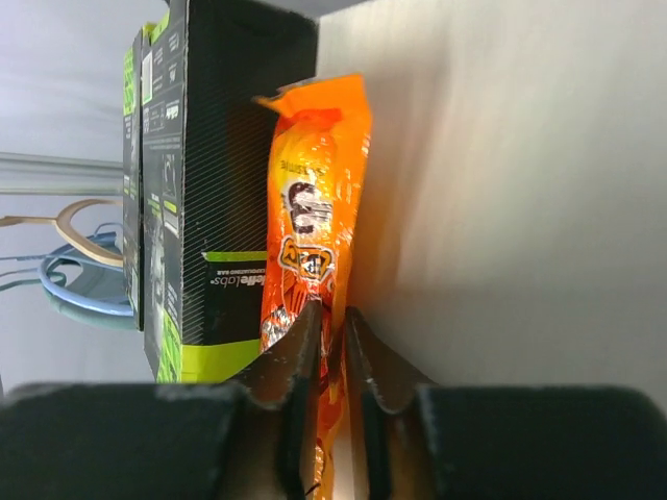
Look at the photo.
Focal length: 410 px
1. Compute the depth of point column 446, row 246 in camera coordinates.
11.5 cm
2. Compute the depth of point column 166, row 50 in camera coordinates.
17.2 cm
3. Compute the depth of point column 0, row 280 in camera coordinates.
51.1 cm
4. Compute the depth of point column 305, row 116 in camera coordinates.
13.7 cm
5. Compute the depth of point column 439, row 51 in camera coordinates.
11.7 cm
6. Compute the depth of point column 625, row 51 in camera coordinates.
7.7 cm
